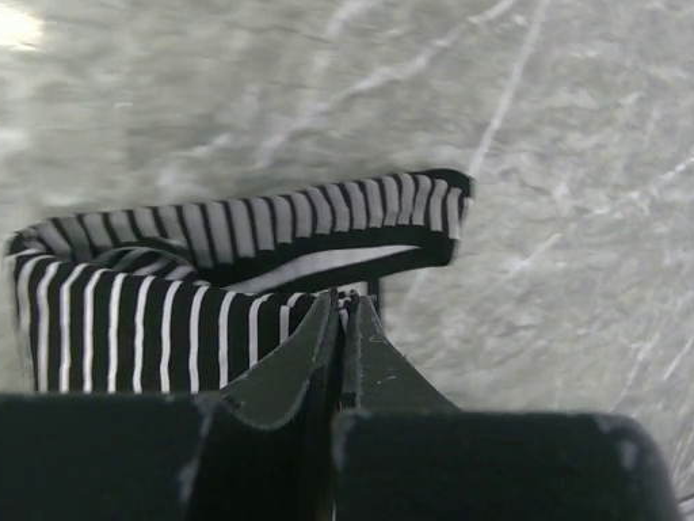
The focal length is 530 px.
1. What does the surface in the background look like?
It is a grey, marbled surface with pale streaks running across it.
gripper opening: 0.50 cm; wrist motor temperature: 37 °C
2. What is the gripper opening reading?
The gripper opening reads 0.50 cm.
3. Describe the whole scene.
A wrist or gripper camera looks down at a black and white striped piece of cloth, partly folded, on a grey surface with light veins. Dark gripper jaws reach in from the bottom, with their tips by the cloth. A bright reflection shows in the upper left corner.
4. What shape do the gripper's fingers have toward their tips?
Tapered, narrowing to a point
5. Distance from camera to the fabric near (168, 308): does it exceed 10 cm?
yes
